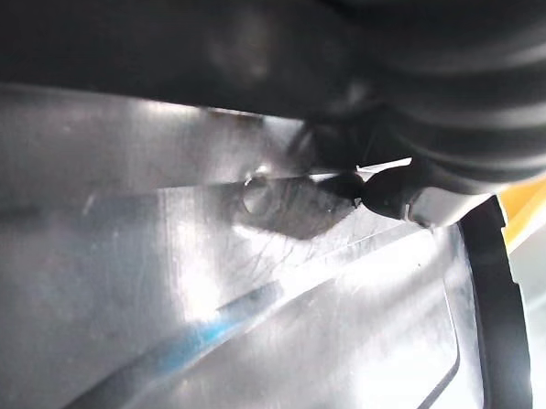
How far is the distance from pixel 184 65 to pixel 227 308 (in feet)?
0.197

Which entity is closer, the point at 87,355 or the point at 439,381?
the point at 87,355

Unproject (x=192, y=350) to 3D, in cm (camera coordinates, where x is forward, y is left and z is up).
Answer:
(6.7, 1.9, -3.6)

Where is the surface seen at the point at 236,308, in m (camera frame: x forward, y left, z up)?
(0.075, 0.010, -0.029)

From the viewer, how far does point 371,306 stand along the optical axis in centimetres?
10.9

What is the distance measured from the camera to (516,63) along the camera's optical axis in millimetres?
43

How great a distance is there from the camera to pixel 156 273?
0.064 meters

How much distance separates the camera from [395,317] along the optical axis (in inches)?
4.55

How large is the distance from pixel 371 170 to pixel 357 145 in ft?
0.051

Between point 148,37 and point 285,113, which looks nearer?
point 148,37

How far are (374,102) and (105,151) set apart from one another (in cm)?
6.5

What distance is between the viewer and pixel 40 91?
0.170 feet

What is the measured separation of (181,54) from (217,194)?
3.2 centimetres

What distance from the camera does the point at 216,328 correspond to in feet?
0.233

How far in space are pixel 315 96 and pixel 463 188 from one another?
44 mm

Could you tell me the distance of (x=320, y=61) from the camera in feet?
0.218

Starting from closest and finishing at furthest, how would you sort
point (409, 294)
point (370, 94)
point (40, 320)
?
1. point (40, 320)
2. point (370, 94)
3. point (409, 294)

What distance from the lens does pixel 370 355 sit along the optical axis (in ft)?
0.345

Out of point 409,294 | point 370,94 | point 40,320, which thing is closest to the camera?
point 40,320

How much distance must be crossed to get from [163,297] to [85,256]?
19 mm

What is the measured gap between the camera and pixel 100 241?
0.058 meters

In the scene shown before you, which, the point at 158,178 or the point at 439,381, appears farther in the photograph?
the point at 439,381

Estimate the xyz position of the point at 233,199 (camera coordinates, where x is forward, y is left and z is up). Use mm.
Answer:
(76, 11, 1)
